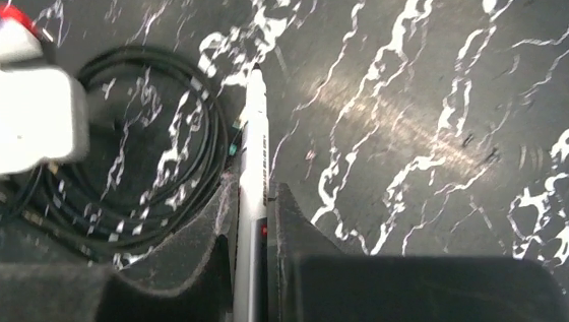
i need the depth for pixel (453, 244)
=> 34 centimeters
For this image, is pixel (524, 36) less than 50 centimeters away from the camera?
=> Yes
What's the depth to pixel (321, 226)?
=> 35 centimeters
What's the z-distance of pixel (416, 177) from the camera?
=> 34 centimeters
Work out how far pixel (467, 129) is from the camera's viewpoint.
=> 34 centimeters
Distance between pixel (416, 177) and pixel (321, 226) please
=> 8 centimeters
